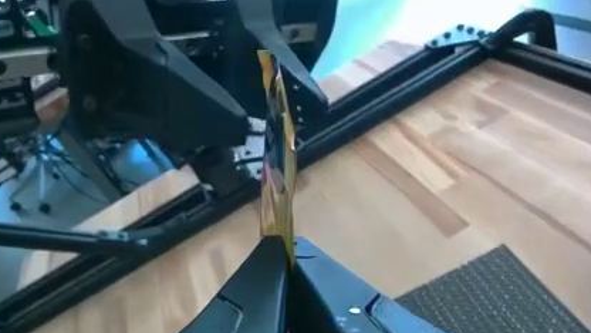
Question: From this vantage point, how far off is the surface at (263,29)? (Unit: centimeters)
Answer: Roughly 19.6 centimeters.

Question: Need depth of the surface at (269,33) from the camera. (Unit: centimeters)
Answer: 19.5 centimeters from the camera.

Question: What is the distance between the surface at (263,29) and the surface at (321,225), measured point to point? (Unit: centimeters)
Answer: Around 32.9 centimeters, point to point.

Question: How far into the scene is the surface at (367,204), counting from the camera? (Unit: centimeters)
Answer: I'd estimate 49.8 centimeters.

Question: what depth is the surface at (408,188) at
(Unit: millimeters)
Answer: About 491 millimeters.

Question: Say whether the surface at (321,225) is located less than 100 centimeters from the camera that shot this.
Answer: Yes

